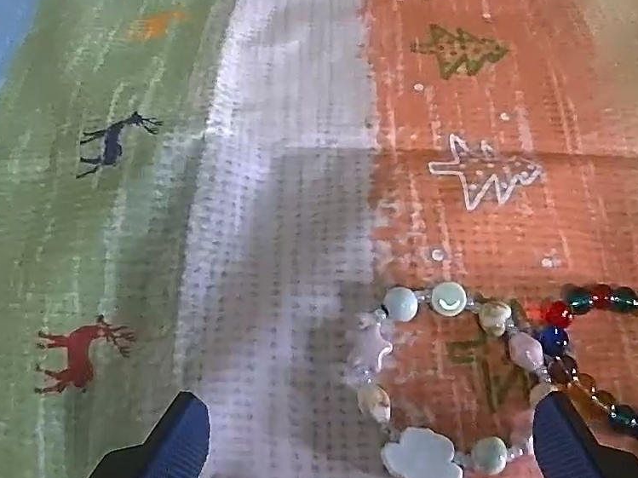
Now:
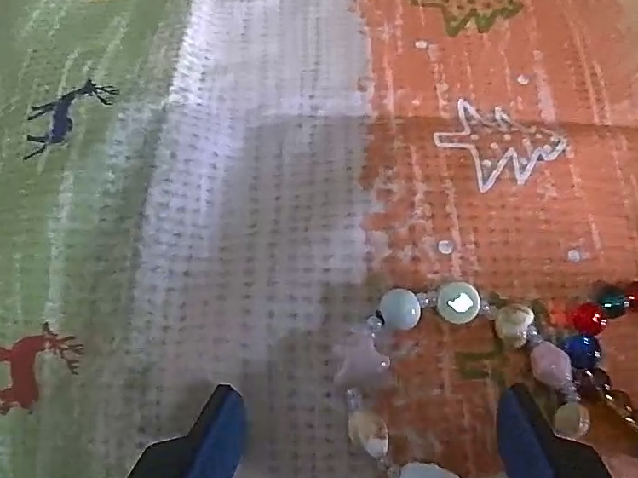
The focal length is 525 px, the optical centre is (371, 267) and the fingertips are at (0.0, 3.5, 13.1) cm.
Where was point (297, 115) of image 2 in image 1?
[315, 147]
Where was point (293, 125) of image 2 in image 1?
[311, 156]
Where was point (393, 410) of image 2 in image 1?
[395, 387]
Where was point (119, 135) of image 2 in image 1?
[164, 160]
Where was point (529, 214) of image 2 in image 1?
[508, 229]
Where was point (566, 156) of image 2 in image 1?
[540, 181]
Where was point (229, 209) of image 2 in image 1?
[259, 223]
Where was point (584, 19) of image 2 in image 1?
[561, 60]
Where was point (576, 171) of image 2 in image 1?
[549, 193]
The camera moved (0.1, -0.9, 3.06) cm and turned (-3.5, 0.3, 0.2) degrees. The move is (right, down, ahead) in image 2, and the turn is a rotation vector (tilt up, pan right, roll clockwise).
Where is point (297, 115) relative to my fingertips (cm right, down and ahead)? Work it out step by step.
Same point in image 1: (315, 147)
Lens distortion: too large to triangulate
Depth by eye: about 15.6 cm
Right of the camera: about -2.3 cm
Down from the camera: about -4.7 cm
From the fingertips = (right, down, depth) - fingertips = (-2.3, -4.7, 15.6) - (0.0, 3.5, 13.1) = (-2.3, -8.2, 2.5) cm
Between the fingers? no
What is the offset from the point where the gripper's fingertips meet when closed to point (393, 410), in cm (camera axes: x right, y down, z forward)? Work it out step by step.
Same point in image 1: (395, 387)
Lens distortion: small
With the camera's turn undone = (395, 387) rotated by (3.5, -0.3, -0.2) degrees = (392, 354)
Parallax in y = 354 - 410 = -56 px
Pixels from centre = 354 - 267 = 87 px
Depth = (focal length * move down - pixels from centre * move ahead) / parallax = (525 * (-0.9) - 87 * 3.06) / (-56) = (-472.5 - 266.22) / (-56) = -738.72 / (-56) = 13.2 cm
Right of the camera = (x - centre x) * depth / focal length = (393 - 371) * 13.2 / 525 = 0.6 cm
Down from the camera = (y - centre y) * depth / focal length = (410 - 267) * 13.2 / 525 = 3.6 cm
From the fingertips = (right, down, depth) - fingertips = (0.6, 3.6, 13.2) - (0.0, 3.5, 13.1) = (0.6, 0.1, 0.1) cm
Between the fingers? yes
